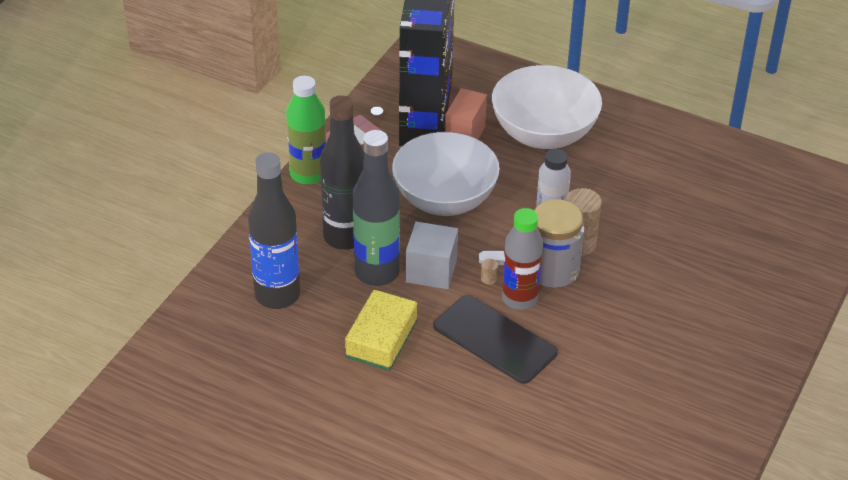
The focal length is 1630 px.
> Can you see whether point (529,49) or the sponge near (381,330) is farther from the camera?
Point (529,49)
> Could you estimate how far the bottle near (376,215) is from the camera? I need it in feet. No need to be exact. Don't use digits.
Seven feet
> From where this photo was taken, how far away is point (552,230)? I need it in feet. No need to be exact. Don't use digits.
Seven feet
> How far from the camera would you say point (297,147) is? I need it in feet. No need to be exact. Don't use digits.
Seven feet
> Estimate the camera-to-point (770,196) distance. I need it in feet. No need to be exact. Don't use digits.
Seven feet
